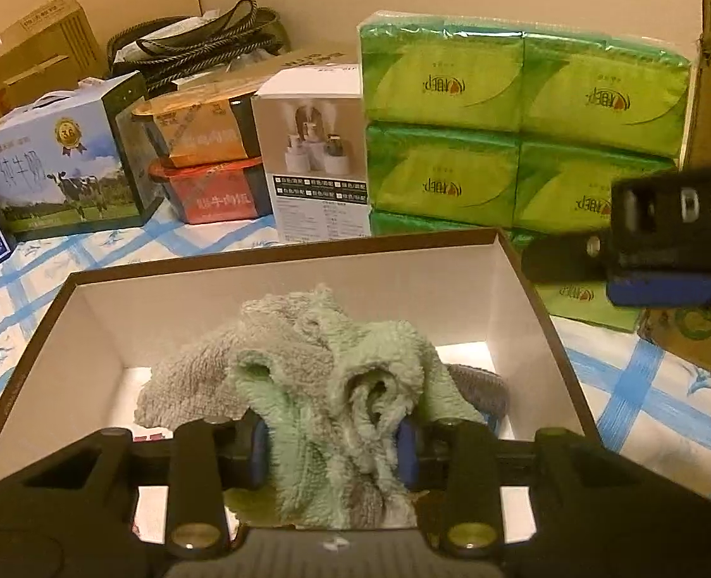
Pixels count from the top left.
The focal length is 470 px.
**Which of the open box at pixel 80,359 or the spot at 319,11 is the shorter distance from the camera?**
open box at pixel 80,359

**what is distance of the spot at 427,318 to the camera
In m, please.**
0.374

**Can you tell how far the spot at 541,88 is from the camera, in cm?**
31.1

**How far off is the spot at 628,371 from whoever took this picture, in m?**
0.345

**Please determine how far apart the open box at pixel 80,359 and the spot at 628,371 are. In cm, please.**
45.0

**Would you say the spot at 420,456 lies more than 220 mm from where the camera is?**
Nope.

